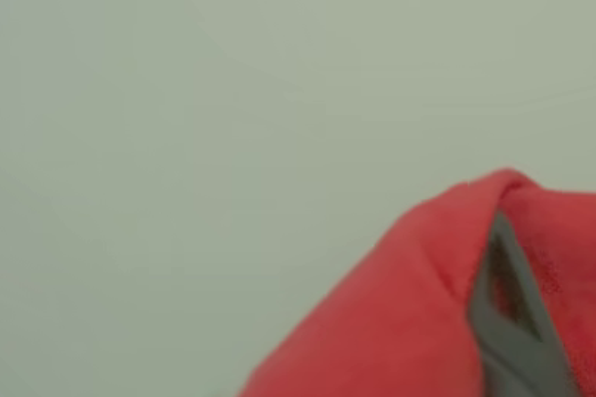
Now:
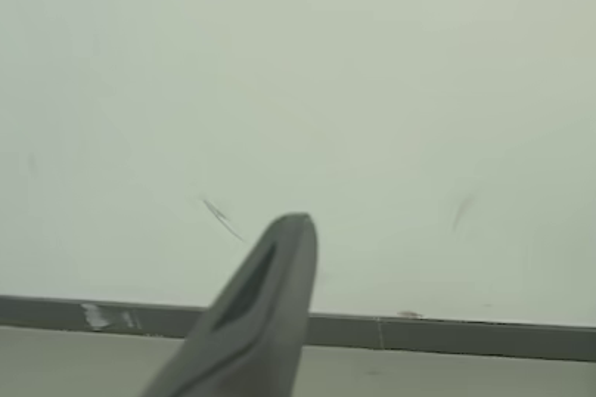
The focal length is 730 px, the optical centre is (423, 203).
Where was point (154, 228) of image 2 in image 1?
out of view
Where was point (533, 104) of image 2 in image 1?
[250, 295]
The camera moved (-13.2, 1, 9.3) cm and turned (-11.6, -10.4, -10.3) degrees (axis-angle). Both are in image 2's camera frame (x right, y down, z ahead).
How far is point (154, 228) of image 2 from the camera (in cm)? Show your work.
Match in image 1: out of view, so can't triangulate
Depth ≈ 79.3 cm
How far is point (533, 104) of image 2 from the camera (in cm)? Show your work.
Match in image 1: (250, 295)
Lens distortion: small
Corrected for the turn = (250, 295) rotated by (11.6, 10.4, 10.3) degrees = (385, 127)
Shift in x = 385 - 533 = -148 px
Pixels from centre = 385 - 423 = -38 px
Depth = (focal length * move right - pixels from centre * move ahead) / shift = (730 * (-13.2) - (-38) * 9.3) / (-148) = (-9636 - (-353.4)) / (-148) = -9282.6 / (-148) = 62.7 cm
